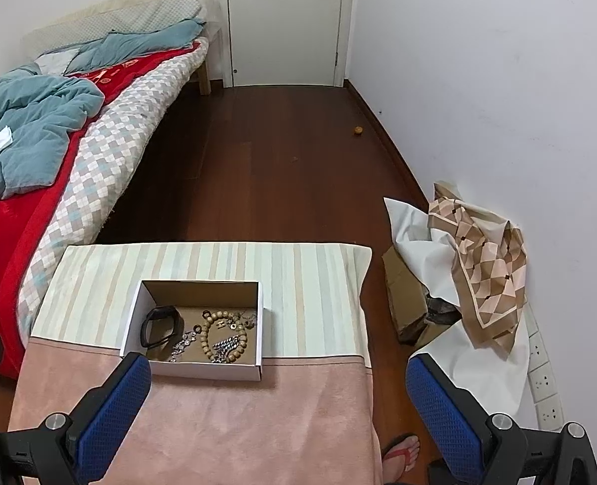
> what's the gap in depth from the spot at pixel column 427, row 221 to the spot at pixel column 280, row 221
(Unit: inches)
around 10.7 inches
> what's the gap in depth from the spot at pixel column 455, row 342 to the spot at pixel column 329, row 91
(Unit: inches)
around 58.3 inches
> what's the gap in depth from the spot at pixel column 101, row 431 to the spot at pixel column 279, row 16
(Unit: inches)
around 67.0 inches
